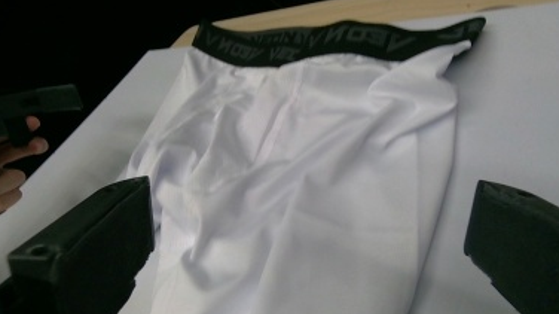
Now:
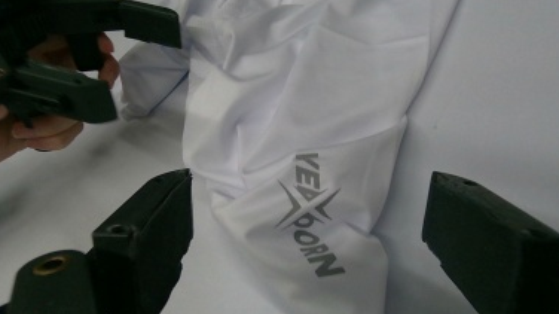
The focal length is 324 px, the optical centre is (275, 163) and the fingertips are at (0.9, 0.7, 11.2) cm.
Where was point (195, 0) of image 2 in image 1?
[166, 163]
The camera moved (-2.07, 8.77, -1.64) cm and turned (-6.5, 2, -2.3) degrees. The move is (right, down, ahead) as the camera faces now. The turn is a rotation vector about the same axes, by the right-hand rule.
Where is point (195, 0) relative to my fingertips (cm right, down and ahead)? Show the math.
Same point in image 1: (166, 163)
Lens distortion: small
Corrected for the turn = (166, 163) rotated by (6.5, -2, 2.3) degrees = (153, 121)
Parallax in y = 121 - 0 = 121 px
Pixels from centre = 121 - 163 = -42 px
Depth = (focal length * move down - pixels from centre * move ahead) / parallax = (324 * 8.77 - (-42) * (-1.64)) / 121 = (2841.48 - 68.88) / 121 = 2772.6 / 121 = 22.9 cm
Right of the camera = (x - centre x) * depth / focal length = (195 - 275) * 22.9 / 324 = -5.7 cm
Down from the camera = (y - centre y) * depth / focal length = (0 - 163) * 22.9 / 324 = -11.5 cm
From the fingertips = (right, down, depth) - fingertips = (-5.7, -11.5, 22.9) - (0.9, 0.7, 11.2) = (-6.6, -12.2, 11.7) cm
Between the fingers? no
